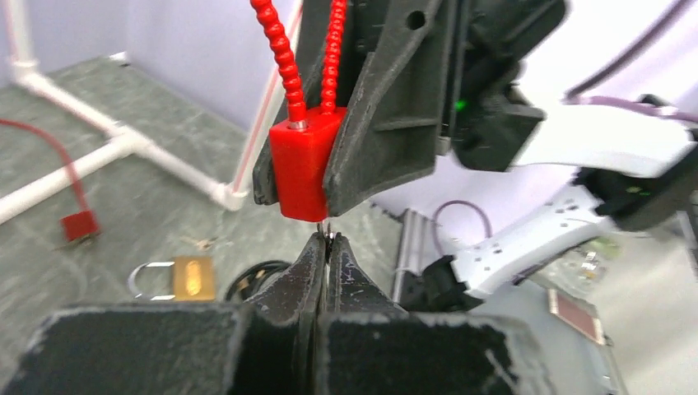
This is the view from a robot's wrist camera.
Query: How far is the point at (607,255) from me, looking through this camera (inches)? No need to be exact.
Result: I'd say 34 inches.
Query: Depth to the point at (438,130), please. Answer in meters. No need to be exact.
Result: Its depth is about 0.15 meters.
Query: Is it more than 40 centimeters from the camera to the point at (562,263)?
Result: yes
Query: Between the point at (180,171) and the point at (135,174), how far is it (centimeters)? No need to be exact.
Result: Roughly 7 centimeters in a straight line.
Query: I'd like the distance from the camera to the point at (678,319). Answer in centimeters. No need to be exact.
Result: Estimated at 111 centimeters.
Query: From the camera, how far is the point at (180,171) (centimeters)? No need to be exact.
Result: Somewhere near 57 centimeters.
